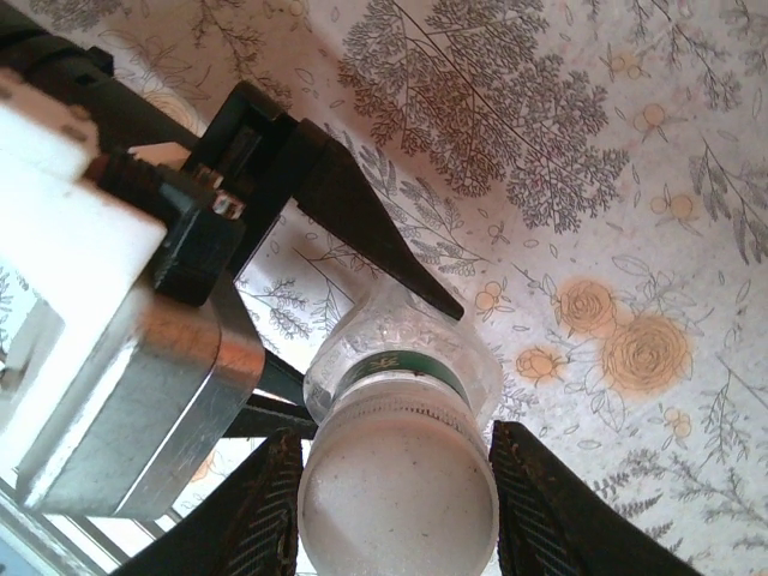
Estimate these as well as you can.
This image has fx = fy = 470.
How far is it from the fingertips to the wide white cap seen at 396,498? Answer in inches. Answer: About 0.5 inches from the wide white cap seen at 396,498.
